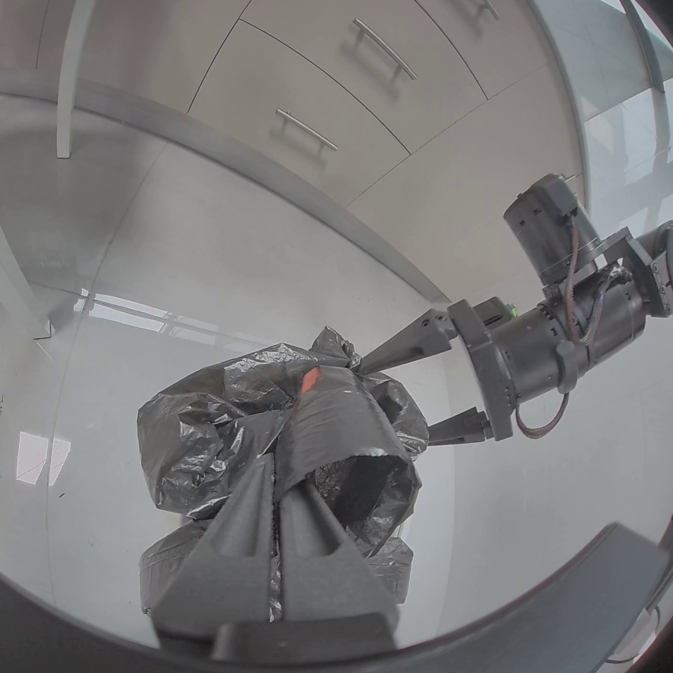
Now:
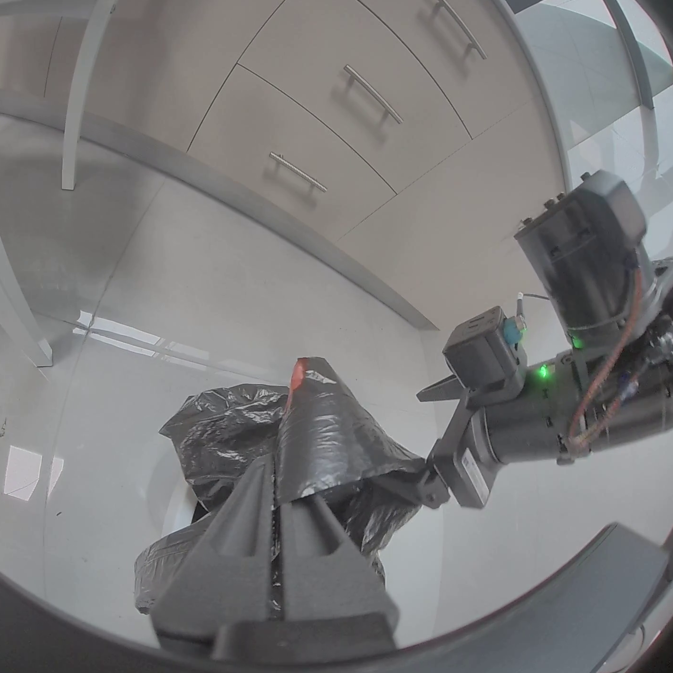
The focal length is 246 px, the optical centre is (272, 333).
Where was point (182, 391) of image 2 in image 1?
[187, 364]
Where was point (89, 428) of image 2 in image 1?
[91, 402]
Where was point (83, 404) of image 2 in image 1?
[84, 376]
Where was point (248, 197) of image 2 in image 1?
[253, 159]
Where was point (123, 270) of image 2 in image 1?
[124, 235]
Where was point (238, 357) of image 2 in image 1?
[247, 324]
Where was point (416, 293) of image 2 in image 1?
[429, 262]
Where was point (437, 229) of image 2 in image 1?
[451, 193]
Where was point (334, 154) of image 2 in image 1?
[344, 111]
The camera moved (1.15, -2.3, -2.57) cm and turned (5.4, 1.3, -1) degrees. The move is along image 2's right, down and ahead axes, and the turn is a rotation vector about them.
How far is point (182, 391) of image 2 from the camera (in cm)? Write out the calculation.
Match in image 1: (187, 364)
Lens distortion: small
Corrected for the turn = (187, 364) rotated by (-5.4, -1.3, 1) degrees = (178, 387)
Disparity in x = 178 - 182 = -4 px, too small to triangulate
Depth by eye ≈ 40.1 cm
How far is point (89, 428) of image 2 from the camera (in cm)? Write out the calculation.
Match in image 1: (91, 402)
Lens distortion: too large to triangulate
Depth by eye ≈ 29.2 cm
